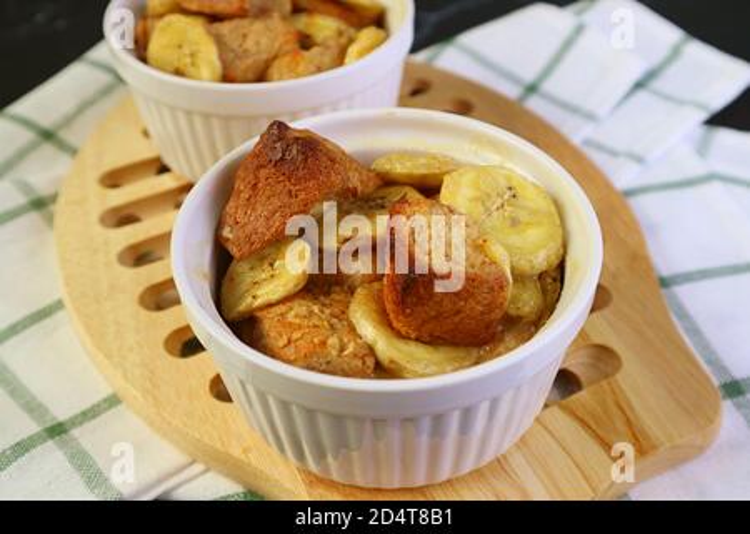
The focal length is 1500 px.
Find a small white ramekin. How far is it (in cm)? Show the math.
Pixel: (392, 406)
Endpoints: (239, 403), (599, 229)
Apparent size = √((599 - 239)² + (403 - 229)²) = 400 px
Physical size ≈ 8.6 cm
Distance = focal length × physical size / apparent size = 1500 × 8.6 / 400 = 32.2 cm
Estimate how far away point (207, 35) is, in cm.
40.0
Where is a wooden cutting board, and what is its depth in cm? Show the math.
Pixel: (210, 429)
Endpoints: (60, 269), (720, 404)
Apparent size = √((720 - 60)² + (404 - 269)²) = 674 px
Physical size ≈ 16.6 cm
Distance = focal length × physical size / apparent size = 1500 × 16.6 / 674 = 36.9 cm
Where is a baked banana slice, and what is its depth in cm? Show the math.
Pixel: (399, 346)
Endpoints: (349, 307), (452, 371)
Apparent size = √((452 - 349)² + (371 - 307)²) = 121 px
Physical size ≈ 2.6 cm
Distance = focal length × physical size / apparent size = 1500 × 2.6 / 121 = 32.2 cm
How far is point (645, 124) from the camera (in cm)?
45.6
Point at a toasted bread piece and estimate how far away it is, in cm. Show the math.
Pixel: (287, 186)
Endpoints: (219, 229), (342, 151)
Apparent size = √((342 - 219)² + (229 - 151)²) = 146 px
Physical size ≈ 3.3 cm
Distance = focal length × physical size / apparent size = 1500 × 3.3 / 146 = 33.9 cm
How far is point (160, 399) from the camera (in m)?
0.355
